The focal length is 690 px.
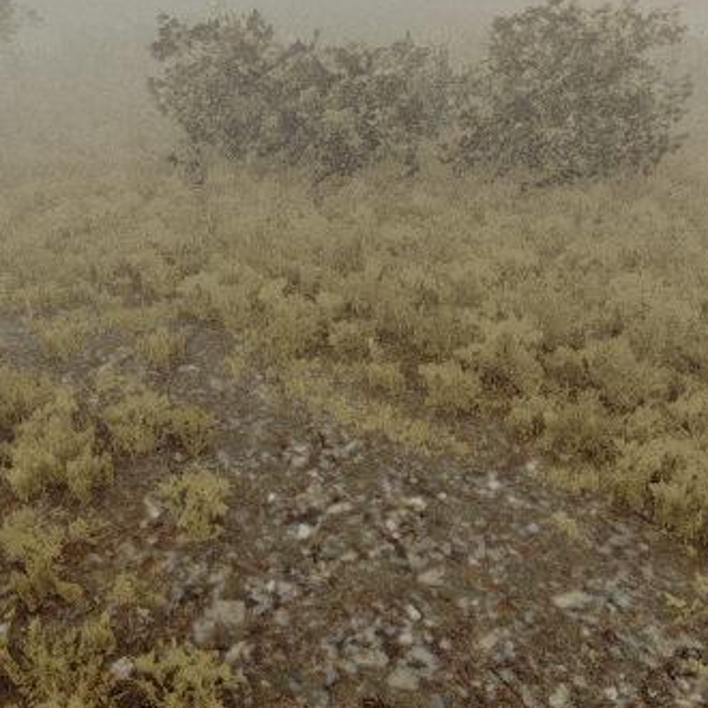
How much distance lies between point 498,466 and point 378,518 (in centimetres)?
135

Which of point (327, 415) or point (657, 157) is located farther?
point (657, 157)

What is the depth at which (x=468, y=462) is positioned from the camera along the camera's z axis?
688 cm

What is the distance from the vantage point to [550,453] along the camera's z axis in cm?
703

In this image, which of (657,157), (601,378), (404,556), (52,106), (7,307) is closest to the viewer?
(404,556)

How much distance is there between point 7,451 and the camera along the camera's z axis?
21.6 ft

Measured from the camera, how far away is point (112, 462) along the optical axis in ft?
22.1

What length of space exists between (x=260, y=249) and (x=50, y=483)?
4995 mm

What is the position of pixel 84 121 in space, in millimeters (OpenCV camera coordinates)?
(-8440, -7313, 19907)

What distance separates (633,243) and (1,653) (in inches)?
381

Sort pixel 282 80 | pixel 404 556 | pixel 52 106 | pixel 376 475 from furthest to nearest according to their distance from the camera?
pixel 52 106 → pixel 282 80 → pixel 376 475 → pixel 404 556

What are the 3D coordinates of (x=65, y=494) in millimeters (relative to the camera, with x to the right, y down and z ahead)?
(-2736, 1306, 6311)

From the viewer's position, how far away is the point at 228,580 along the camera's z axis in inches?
219

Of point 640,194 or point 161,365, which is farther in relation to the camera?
point 640,194

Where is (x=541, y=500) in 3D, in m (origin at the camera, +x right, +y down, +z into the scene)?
(1.58, 1.24, 6.46)

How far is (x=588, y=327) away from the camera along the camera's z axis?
8.61 metres

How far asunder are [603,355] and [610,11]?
777cm

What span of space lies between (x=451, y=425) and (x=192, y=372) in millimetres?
3087

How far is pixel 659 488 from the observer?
20.5 feet

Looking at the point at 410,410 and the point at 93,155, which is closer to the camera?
the point at 410,410

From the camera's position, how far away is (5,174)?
14156mm

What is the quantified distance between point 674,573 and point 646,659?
2.91 ft

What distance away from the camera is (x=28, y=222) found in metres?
12.0
